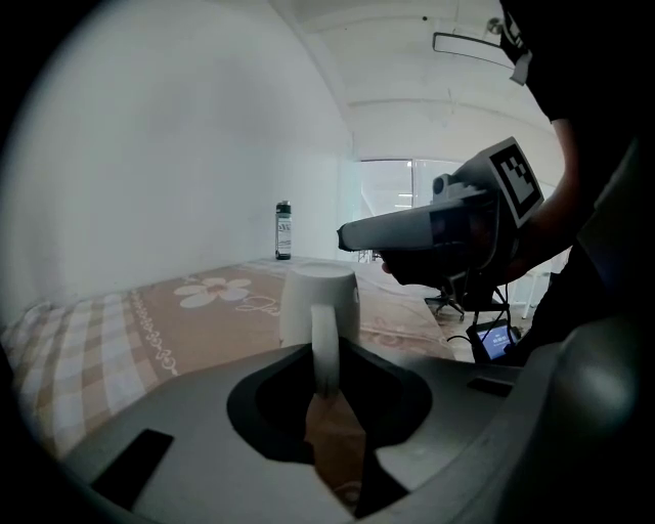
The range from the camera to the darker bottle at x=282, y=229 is 66.5 cm.
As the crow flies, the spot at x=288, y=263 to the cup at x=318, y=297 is 53.1 cm.
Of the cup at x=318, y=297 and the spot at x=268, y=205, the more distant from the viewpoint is the spot at x=268, y=205.
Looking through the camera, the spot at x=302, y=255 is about 104.9 cm away.
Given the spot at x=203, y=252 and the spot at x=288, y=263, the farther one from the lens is the spot at x=288, y=263.
